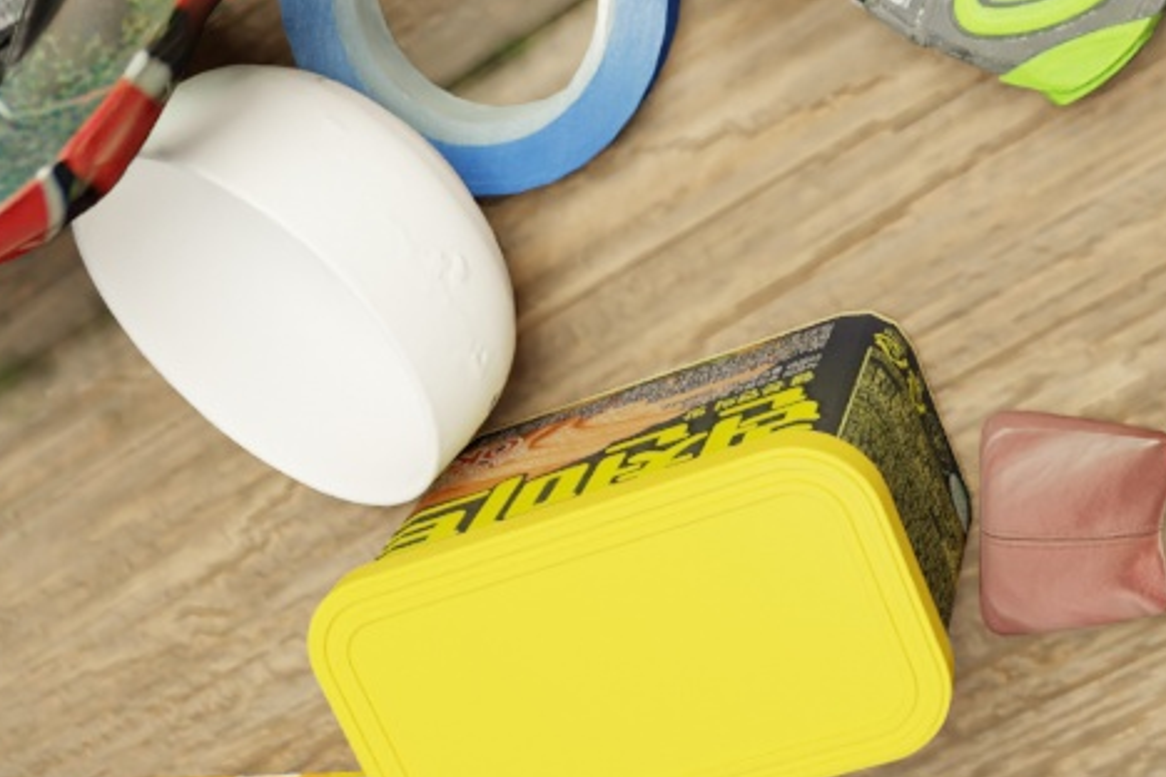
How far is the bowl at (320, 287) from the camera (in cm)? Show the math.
Endpoints: (141, 147), (490, 412)
True size ≈ 9.9 cm
Size in pixels = √((490 − 141)² + (412 − 147)²) = 438 px
Focal length ≈ 2290 px
Distance = focal length × true size / size in pixels = 2290 × 9.9 / 438 = 51.8 cm
